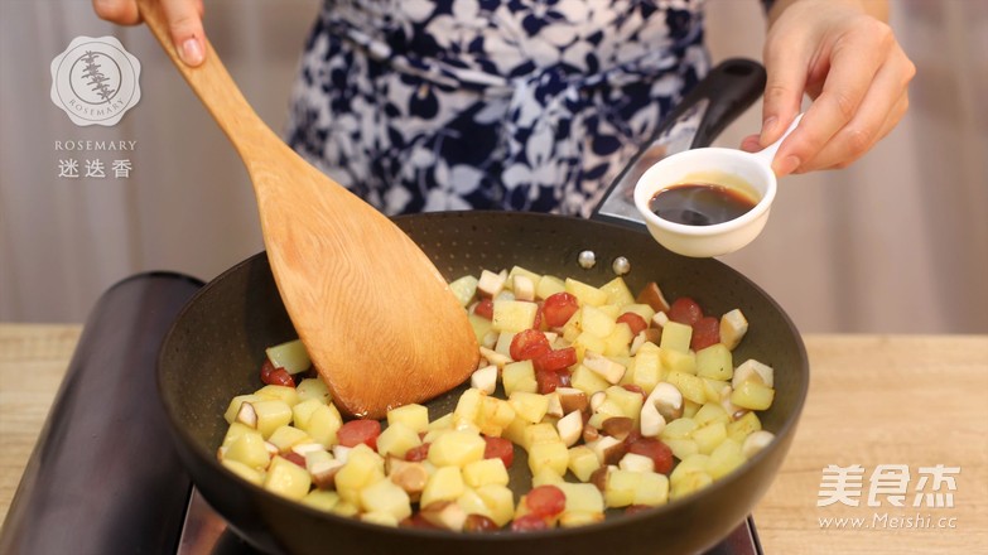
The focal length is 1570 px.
the pan handle at [687, 131] width, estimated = 2.5cm
straight-line distance the white ceramic spoon at [712, 173] to the dark soy sauce in spoon at [700, 203] = 1.8cm
the dark soy sauce in spoon at [700, 203] maximum length = 4.9cm
